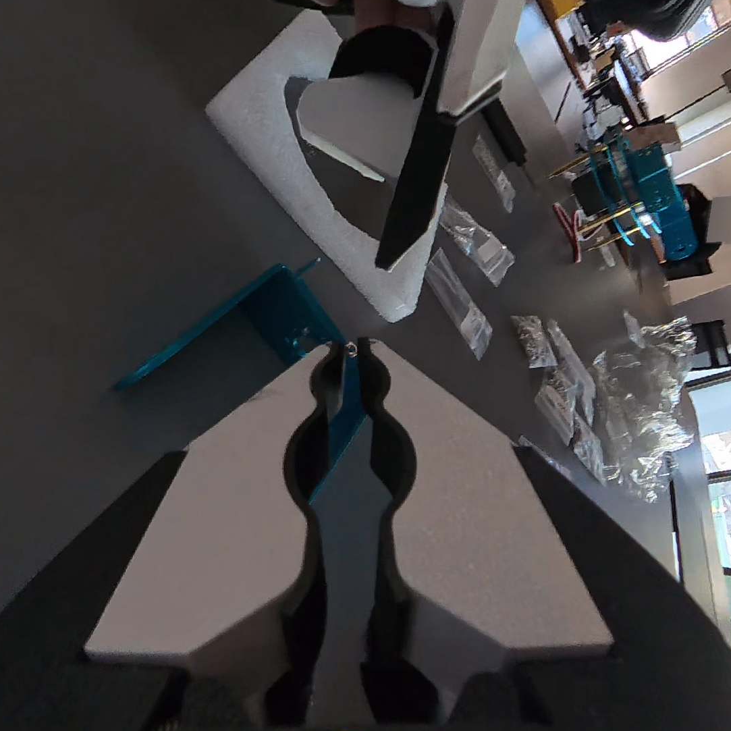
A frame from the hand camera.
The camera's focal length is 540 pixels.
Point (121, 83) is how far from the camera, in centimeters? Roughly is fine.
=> 18 cm.
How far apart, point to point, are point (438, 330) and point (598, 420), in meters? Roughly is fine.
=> 0.24 m.
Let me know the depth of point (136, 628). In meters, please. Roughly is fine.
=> 0.06 m.
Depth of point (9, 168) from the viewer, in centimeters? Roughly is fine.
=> 14 cm.
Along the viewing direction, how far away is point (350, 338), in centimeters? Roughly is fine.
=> 23 cm.
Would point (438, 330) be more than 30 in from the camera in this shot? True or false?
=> False.
